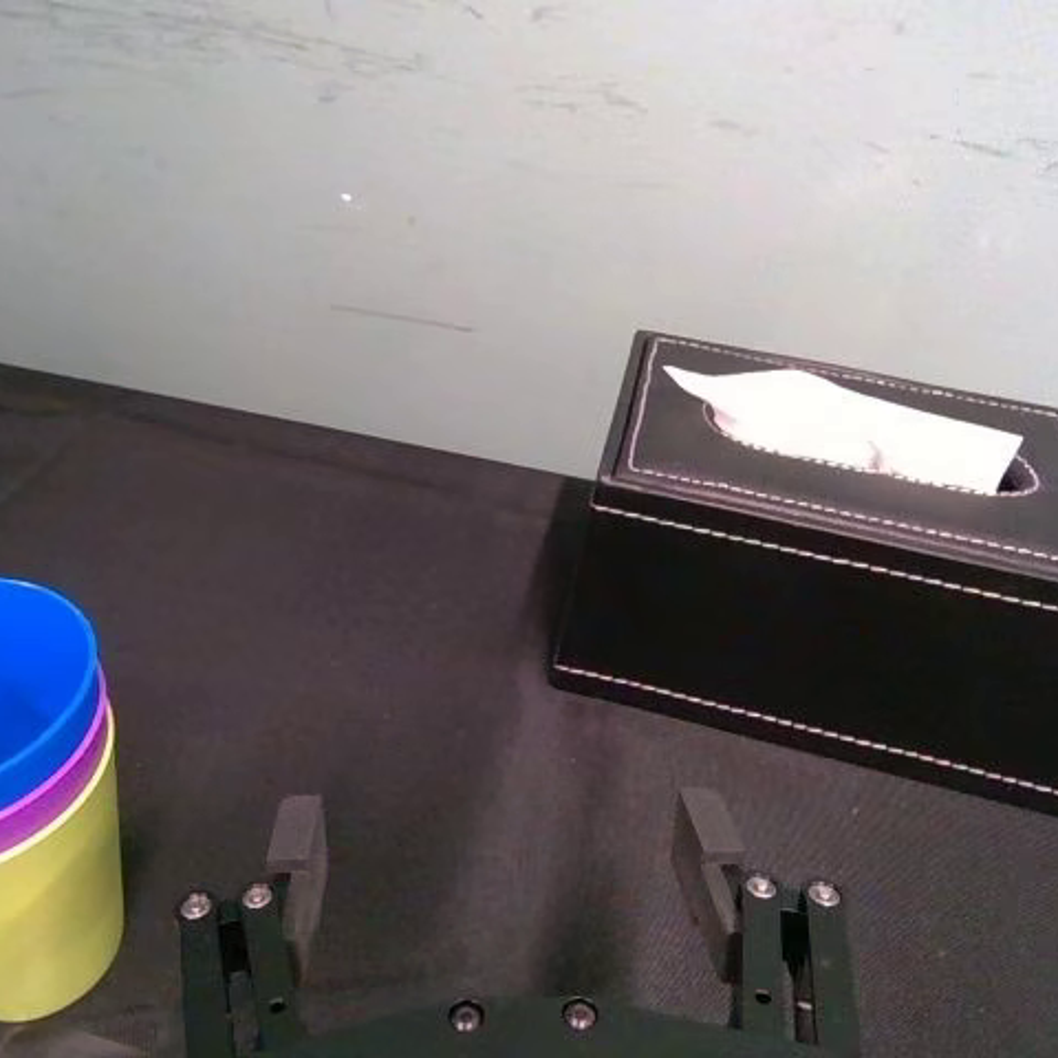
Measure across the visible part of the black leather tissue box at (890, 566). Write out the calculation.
Actual span ~ 14.7 cm
Opposite edges: (842, 757), (936, 388)
Apparent span = sqrt((936 - 842)**2 + (757 - 388)**2) = 381 px
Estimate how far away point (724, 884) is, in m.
0.155
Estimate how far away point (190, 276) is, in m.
0.737
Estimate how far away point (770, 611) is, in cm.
28.4
